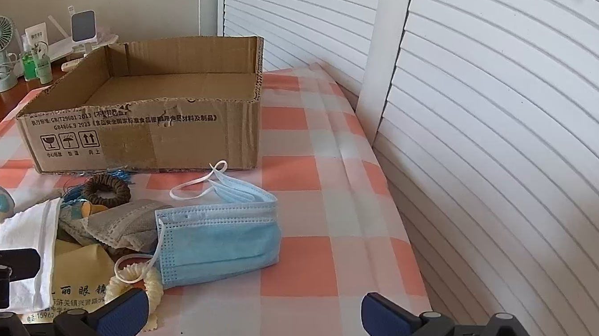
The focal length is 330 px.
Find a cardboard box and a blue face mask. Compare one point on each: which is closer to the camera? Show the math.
Cardboard box: pixel (167, 103), depth ≈ 26.7 cm
Blue face mask: pixel (206, 243), depth ≈ 22.6 cm
Compare the depths: 22.6 < 26.7
Closer to the camera: blue face mask
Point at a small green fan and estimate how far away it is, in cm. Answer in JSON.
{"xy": [1, 37], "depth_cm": 57.0}
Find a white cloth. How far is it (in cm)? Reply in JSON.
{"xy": [34, 227], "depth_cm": 22.1}
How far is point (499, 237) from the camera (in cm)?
28.3
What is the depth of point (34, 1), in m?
0.67
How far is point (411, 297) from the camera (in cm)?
22.8
